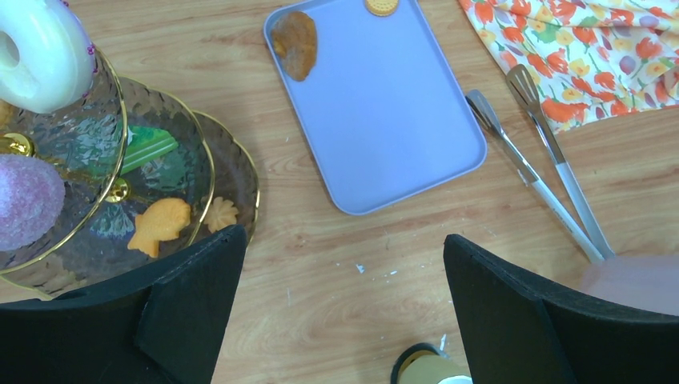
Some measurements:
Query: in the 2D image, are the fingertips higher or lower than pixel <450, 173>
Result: In the 2D image, the fingertips appear lower than pixel <450, 173>.
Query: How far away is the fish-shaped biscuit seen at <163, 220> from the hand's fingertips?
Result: Around 21.4 centimetres, I'd say.
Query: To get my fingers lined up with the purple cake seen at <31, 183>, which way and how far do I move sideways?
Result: Approximately 17.1 centimetres left.
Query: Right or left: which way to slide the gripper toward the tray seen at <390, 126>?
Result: Right for the tray seen at <390, 126>.
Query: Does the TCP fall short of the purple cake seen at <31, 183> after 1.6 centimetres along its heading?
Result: yep
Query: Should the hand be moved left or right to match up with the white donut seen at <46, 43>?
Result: For the white donut seen at <46, 43>, it's left.
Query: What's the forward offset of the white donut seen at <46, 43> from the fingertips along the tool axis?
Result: Approximately 9.0 centimetres.
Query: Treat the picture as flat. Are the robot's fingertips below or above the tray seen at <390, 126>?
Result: In the picture, the robot's fingertips are below the tray seen at <390, 126>.
